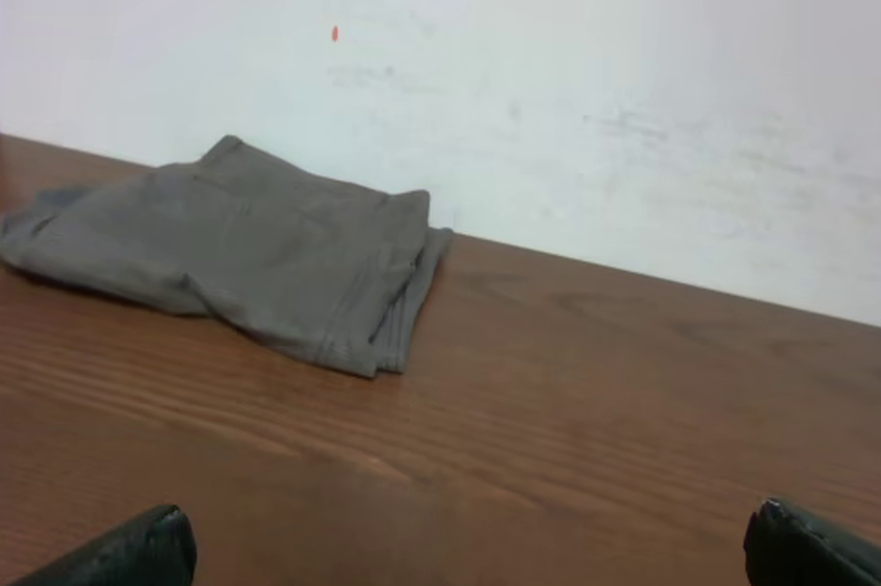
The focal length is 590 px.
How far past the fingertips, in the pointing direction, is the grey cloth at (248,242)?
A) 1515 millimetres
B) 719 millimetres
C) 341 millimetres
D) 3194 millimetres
C) 341 millimetres
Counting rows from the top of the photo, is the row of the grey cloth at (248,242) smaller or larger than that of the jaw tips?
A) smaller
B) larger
A) smaller
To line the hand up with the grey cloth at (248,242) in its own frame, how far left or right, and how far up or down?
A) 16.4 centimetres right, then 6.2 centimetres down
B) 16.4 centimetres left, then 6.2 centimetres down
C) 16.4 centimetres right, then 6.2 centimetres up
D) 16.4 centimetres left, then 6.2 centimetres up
B) 16.4 centimetres left, then 6.2 centimetres down
